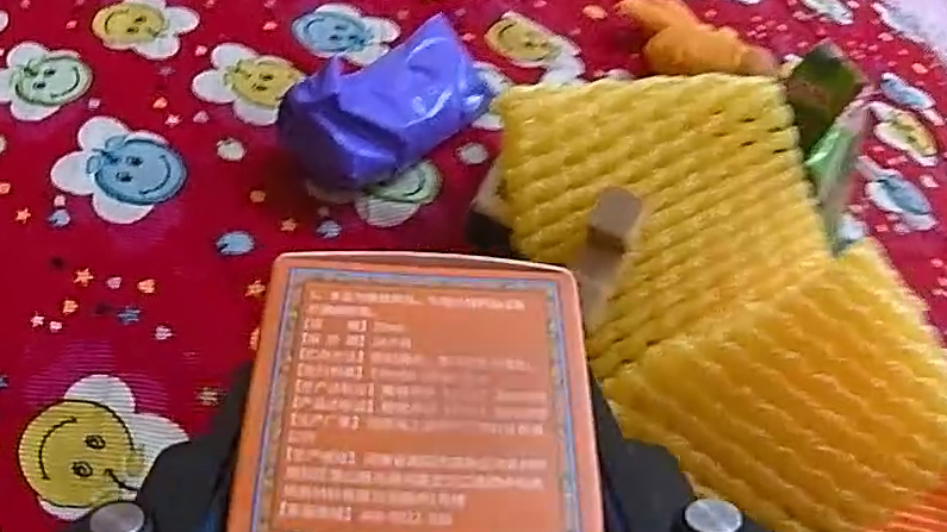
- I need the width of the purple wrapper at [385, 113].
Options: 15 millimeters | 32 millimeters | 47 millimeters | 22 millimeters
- 32 millimeters
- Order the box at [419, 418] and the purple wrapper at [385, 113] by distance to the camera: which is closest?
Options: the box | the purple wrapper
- the box
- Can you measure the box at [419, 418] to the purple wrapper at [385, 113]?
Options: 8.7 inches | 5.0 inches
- 5.0 inches
